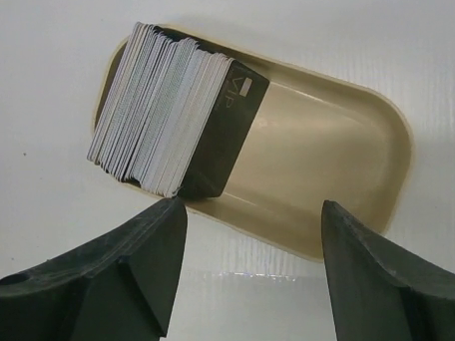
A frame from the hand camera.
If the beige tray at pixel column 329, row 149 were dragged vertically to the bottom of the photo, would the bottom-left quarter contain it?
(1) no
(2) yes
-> (1) no
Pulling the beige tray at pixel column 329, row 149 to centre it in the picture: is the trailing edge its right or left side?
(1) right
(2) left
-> (1) right
